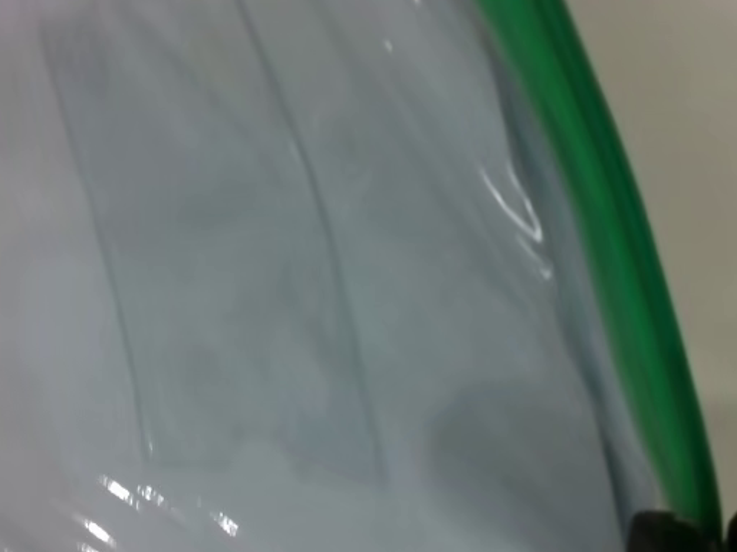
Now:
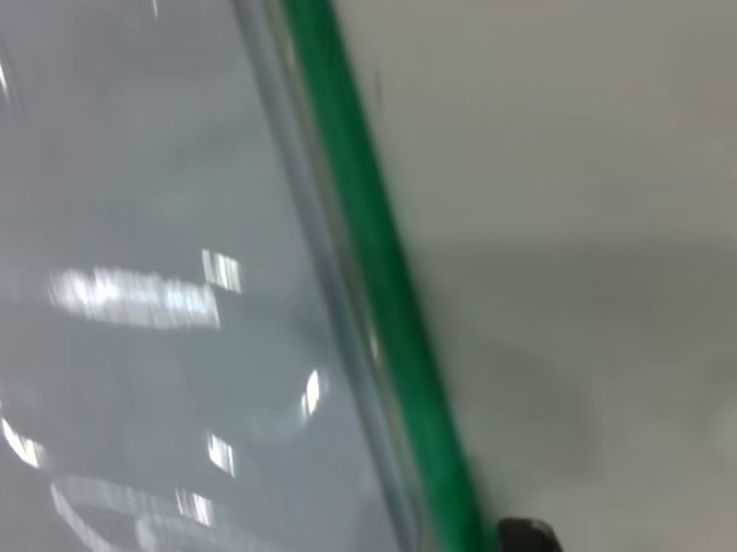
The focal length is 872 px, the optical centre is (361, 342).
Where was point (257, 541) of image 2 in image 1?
out of view
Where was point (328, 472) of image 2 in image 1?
out of view
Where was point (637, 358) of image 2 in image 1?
out of view
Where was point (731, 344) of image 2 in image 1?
out of view
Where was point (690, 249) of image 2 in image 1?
out of view
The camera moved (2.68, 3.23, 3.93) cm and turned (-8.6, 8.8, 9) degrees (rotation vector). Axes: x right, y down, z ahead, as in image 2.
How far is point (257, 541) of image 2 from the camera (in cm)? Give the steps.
In image 1: out of view, so can't triangulate
Depth ≈ 17.4 cm
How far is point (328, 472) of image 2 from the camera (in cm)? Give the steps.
In image 1: out of view, so can't triangulate
Depth ≈ 17.4 cm
